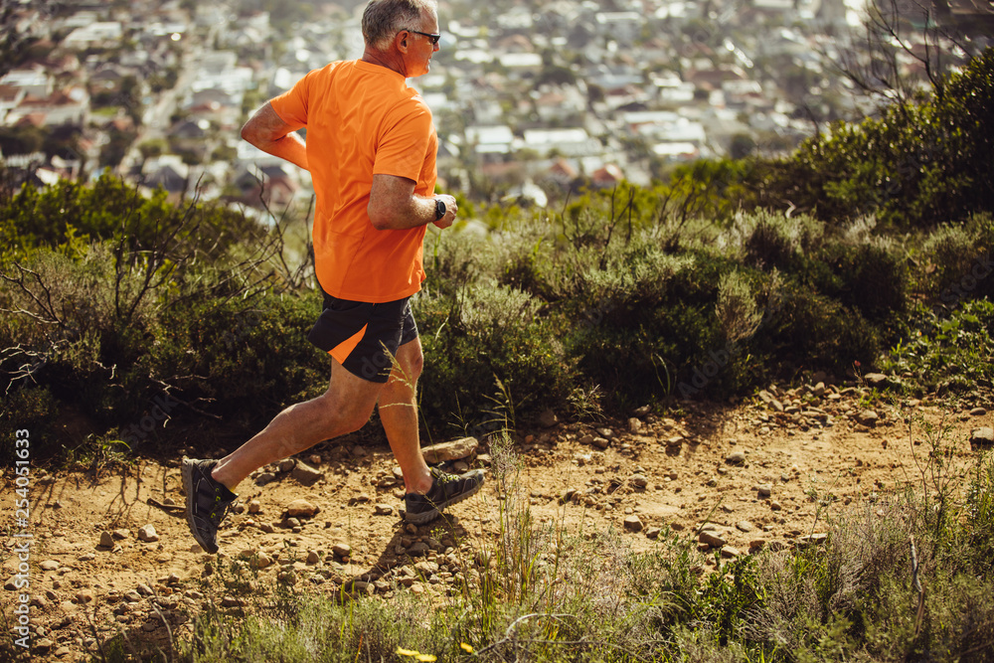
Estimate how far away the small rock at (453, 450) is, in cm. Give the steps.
Endpoints: (423, 456), (478, 444)
Physical size ≈ 28.6 cm
Size in pixels = sqrt((478 - 423)^2 + (456 - 444)^2) = 56 px
Focal length ≈ 660 px
Distance = focal length * physical size / size in pixels = 660 * 28.6 / 56 = 337.1 cm
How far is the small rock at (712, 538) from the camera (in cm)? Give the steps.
Endpoints: (698, 538), (726, 542)
Physical size ≈ 11.9 cm
Size in pixels = sqrt((726 - 698)^2 + (542 - 538)^2) = 28 px
Distance = focal length * physical size / size in pixels = 660 * 11.9 / 28 = 280.5 cm
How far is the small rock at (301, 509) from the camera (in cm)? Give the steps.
Endpoints: (287, 508), (319, 508)
Physical size ≈ 14.7 cm
Size in pixels = 319 - 287 = 32 px
Distance = focal length * physical size / size in pixels = 660 * 14.7 / 32 = 303.2 cm
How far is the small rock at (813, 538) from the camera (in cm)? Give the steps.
Endpoints: (795, 541), (827, 537)
Physical size ≈ 12.9 cm
Size in pixels = sqrt((827 - 795)^2 + (541 - 537)^2) = 32 px
Distance = focal length * physical size / size in pixels = 660 * 12.9 / 32 = 266.1 cm
